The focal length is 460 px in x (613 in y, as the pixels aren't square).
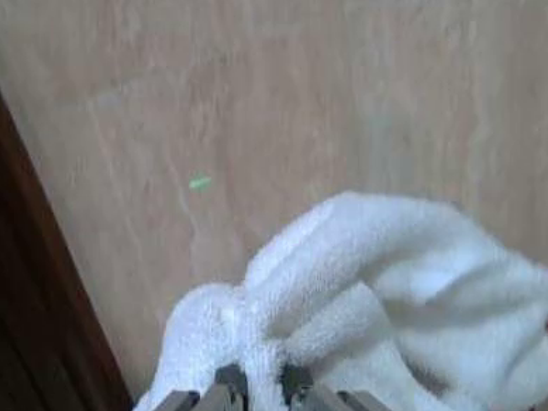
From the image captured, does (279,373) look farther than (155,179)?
No

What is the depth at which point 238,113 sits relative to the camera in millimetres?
330

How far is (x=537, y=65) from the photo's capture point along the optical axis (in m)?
0.323

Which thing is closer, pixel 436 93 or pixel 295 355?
pixel 295 355

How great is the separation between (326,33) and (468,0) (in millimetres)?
91

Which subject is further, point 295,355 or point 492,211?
point 492,211

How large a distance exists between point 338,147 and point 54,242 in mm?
237

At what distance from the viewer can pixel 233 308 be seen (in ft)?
0.667

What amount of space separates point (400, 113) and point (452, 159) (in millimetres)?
51

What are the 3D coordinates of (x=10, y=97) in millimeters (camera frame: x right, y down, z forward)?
(-193, -60, 323)

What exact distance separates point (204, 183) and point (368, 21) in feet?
0.476

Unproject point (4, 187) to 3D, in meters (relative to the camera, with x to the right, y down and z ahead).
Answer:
(-0.206, -0.010, 0.335)

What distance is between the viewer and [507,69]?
324 millimetres

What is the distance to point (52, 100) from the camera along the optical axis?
12.75 inches

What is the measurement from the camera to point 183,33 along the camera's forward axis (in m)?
0.308

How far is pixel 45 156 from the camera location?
341 mm

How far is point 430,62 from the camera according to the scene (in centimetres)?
32.1
